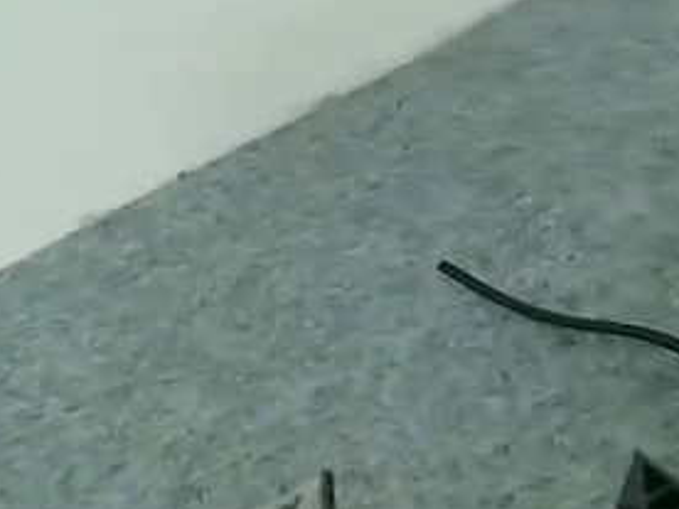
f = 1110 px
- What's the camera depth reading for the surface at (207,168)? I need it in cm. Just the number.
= 52.4
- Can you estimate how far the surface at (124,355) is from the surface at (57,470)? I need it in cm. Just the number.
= 5.6
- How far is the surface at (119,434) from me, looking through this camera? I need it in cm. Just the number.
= 41.0
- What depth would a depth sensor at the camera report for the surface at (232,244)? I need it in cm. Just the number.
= 47.7
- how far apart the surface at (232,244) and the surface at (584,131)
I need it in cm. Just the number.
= 15.8
